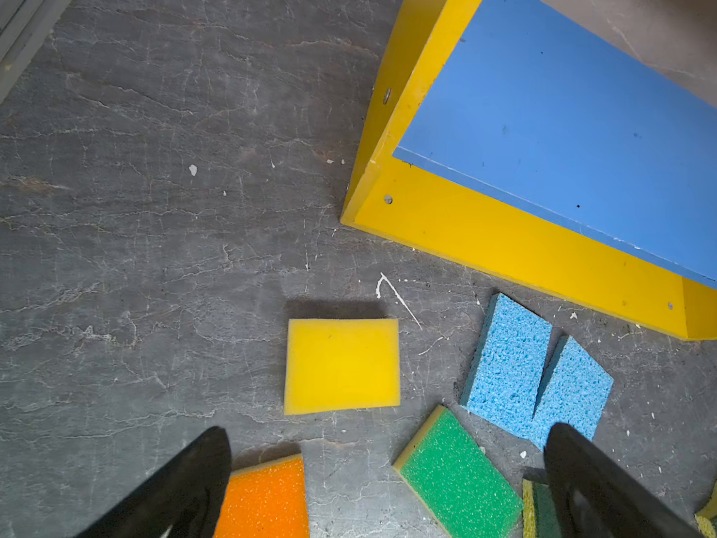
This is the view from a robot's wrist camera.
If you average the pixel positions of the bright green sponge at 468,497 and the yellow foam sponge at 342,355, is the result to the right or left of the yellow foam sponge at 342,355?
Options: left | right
right
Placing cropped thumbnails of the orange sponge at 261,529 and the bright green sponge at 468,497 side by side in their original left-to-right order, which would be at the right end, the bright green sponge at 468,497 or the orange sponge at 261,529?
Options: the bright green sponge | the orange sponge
the bright green sponge
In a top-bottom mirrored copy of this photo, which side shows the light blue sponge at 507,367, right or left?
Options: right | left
right
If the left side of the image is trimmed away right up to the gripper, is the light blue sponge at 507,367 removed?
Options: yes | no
no
